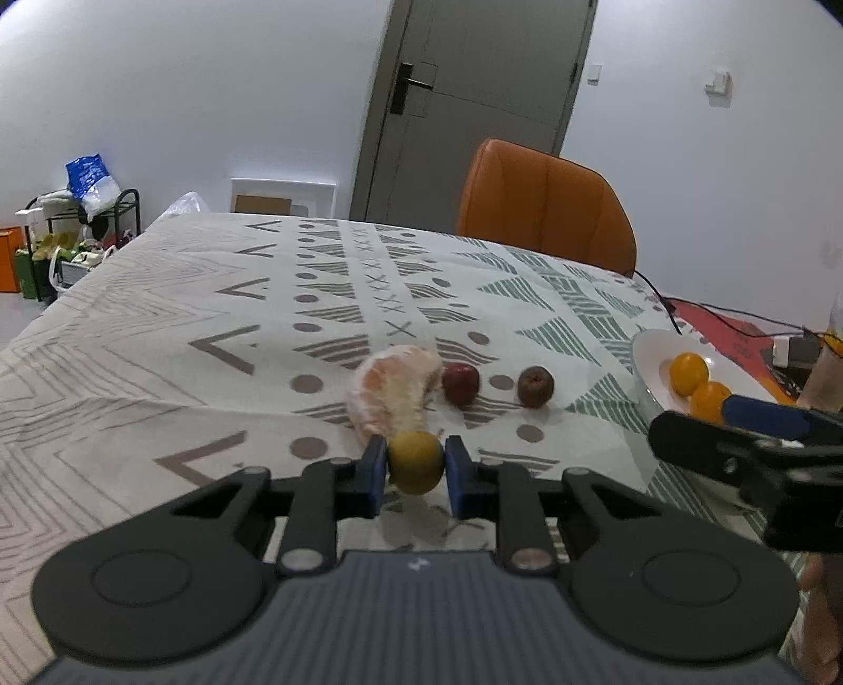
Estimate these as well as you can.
If the two objects were slid sideways until they lined up along the camera's line of sight, which would be blocked from view, the small yellow-green fruit @ (417, 461) or the peeled pomelo segment? Answer in JSON.
Answer:
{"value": "the peeled pomelo segment"}
For a person standing opposite the camera and facing it, which side of the brown jujube @ (535, 386) is the peeled pomelo segment on from their point of view, right or left? Answer in JSON.
Answer:
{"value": "right"}
Switching sharp focus from the small yellow-green fruit @ (417, 461) to the red jujube @ (460, 383), should the focus distance move farther or nearer? Answer in JSON.
Answer:
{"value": "farther"}
From the camera's view, which side of the peeled pomelo segment should I push, left or right, to slide it away from the brown jujube @ (535, 386)? Answer in JSON.
Answer:
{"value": "right"}
